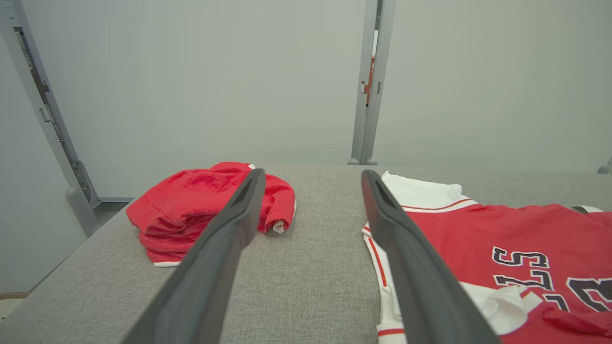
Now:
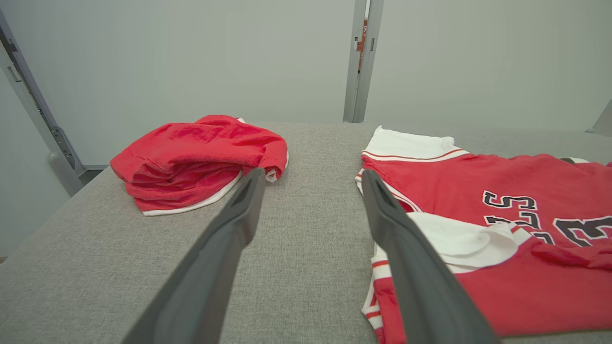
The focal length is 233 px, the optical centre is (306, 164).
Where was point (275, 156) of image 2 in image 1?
[283, 208]
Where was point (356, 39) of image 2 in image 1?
[363, 82]
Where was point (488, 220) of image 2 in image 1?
[498, 280]
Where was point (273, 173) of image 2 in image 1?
[281, 224]
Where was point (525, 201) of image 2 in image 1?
[536, 258]
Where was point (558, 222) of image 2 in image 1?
[572, 282]
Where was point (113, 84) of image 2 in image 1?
[134, 122]
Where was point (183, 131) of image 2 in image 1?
[197, 179]
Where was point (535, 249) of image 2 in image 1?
[546, 316]
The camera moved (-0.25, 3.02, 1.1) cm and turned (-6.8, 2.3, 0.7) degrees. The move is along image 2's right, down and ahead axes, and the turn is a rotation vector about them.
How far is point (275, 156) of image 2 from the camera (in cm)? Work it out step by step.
Same point in image 1: (283, 208)
Lens distortion: small
Without the rotation = (283, 208) rotated by (6.8, -2.3, -0.7) degrees = (274, 180)
Disparity in y = 180 − 156 = 24 px
Pixels from centre = 180 − 164 = 16 px
Depth = (focal length × move down − pixels from centre × move ahead) ÷ disparity = (233 × 3.02 − 16 × 1.1) ÷ 24 = (703.66 − 17.6) ÷ 24 = 686.06 ÷ 24 = 28.6 cm
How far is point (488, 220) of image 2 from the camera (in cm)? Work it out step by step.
Same point in image 1: (498, 280)
Lens distortion: too large to triangulate
Depth by eye ≈ 24.3 cm
